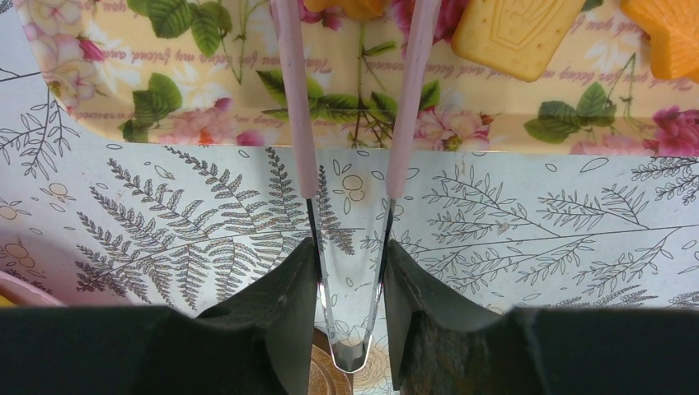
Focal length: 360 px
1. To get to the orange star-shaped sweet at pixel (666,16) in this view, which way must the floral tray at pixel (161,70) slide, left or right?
Right
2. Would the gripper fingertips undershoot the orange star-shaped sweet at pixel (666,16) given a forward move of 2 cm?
Yes
